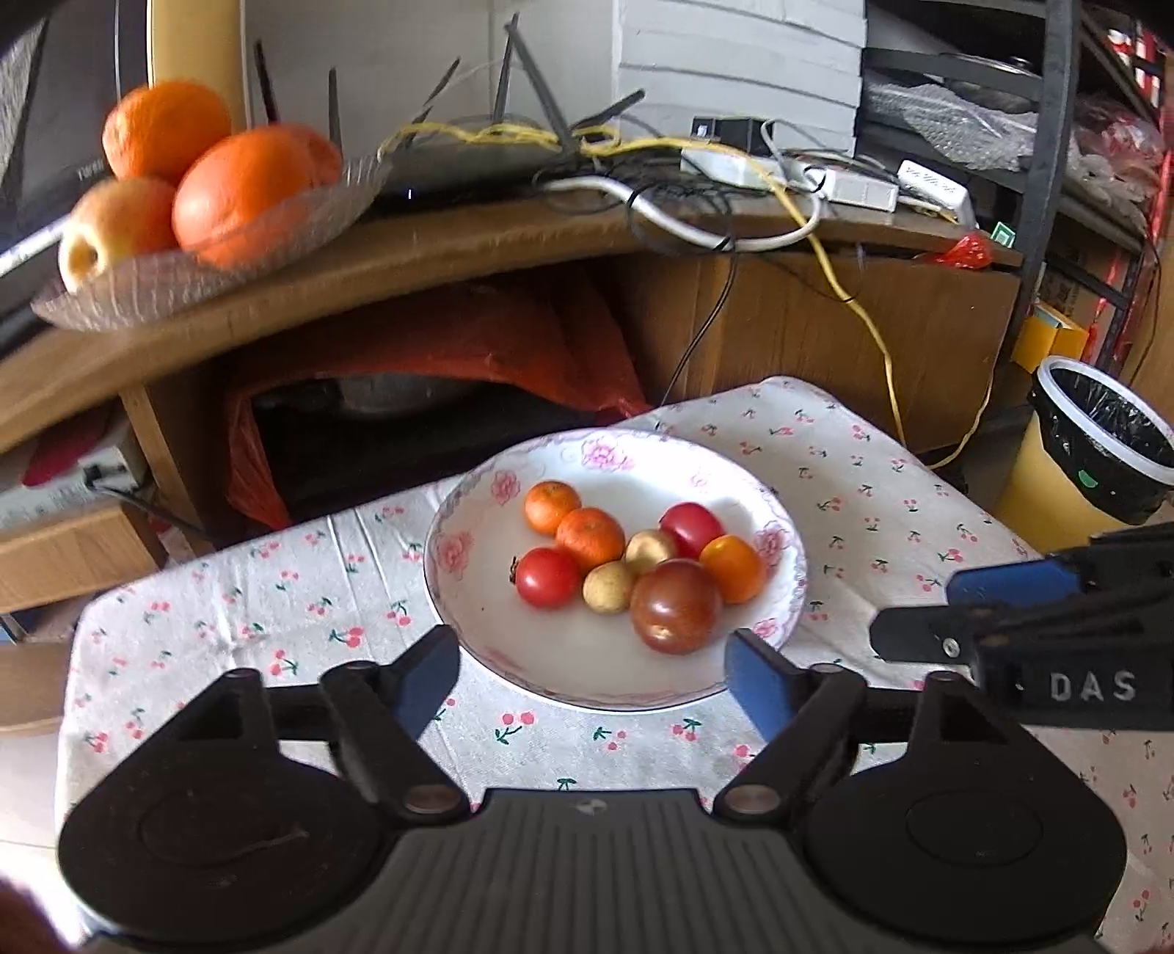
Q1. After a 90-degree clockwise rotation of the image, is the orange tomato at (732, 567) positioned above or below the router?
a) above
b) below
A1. b

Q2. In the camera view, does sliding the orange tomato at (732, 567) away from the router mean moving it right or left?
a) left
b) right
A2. b

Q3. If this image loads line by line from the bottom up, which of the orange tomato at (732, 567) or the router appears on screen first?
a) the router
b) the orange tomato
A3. b

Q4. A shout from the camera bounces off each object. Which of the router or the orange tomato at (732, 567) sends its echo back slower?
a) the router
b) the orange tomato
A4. a

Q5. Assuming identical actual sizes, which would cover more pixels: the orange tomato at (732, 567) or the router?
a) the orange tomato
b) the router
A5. a

